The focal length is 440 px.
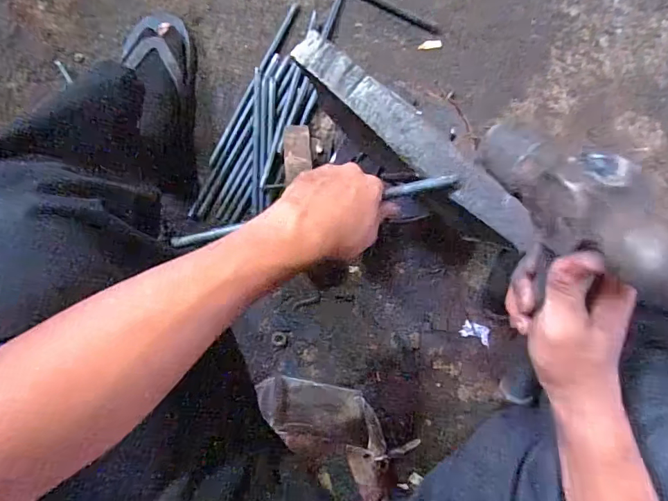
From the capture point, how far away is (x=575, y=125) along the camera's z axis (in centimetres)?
81.8

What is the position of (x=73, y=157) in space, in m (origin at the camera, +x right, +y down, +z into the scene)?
(-0.382, -0.137, 0.660)

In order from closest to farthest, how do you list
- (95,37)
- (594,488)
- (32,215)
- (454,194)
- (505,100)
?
(594,488) < (454,194) < (32,215) < (95,37) < (505,100)

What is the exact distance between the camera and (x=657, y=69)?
0.839m

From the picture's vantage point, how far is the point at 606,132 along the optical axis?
0.823 meters

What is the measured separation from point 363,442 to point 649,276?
56.7 cm

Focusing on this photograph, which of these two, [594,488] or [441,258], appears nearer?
[594,488]

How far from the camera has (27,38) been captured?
0.712 meters

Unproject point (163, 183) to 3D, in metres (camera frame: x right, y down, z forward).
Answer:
(-0.277, -0.110, 0.729)

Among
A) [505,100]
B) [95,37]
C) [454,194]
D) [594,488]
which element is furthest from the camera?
[505,100]

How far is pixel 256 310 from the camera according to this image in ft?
2.566

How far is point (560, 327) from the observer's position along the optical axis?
0.252 m

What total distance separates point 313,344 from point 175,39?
55.7cm

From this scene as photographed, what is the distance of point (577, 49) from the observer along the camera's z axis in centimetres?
81.4

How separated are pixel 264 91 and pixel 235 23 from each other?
13.0cm

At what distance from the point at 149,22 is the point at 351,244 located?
58.9cm

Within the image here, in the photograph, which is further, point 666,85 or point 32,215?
point 666,85

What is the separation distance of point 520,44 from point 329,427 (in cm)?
75.4

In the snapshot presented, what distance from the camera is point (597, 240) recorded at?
217 millimetres

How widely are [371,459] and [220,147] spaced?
1.784 ft

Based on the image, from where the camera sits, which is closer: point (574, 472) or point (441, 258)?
point (574, 472)

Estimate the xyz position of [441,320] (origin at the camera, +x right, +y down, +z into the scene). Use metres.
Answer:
(0.201, 0.130, 0.832)

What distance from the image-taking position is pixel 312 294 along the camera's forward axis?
80.3cm
